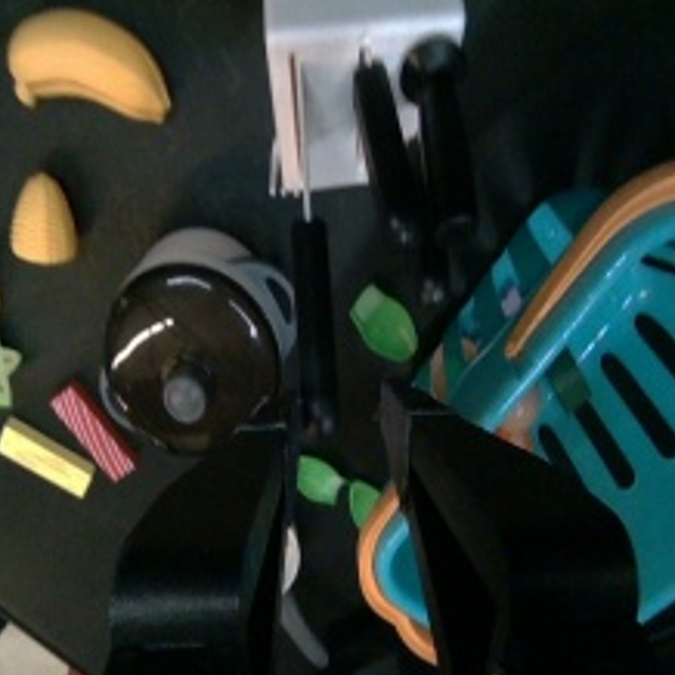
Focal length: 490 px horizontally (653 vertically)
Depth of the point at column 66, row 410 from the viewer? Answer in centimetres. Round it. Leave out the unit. 38
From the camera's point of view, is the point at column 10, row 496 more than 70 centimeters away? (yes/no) no
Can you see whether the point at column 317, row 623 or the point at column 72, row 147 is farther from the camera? point at column 317, row 623
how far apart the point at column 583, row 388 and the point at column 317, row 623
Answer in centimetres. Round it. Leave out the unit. 34
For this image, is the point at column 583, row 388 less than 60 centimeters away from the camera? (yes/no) yes
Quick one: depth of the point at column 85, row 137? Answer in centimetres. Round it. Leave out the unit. 30
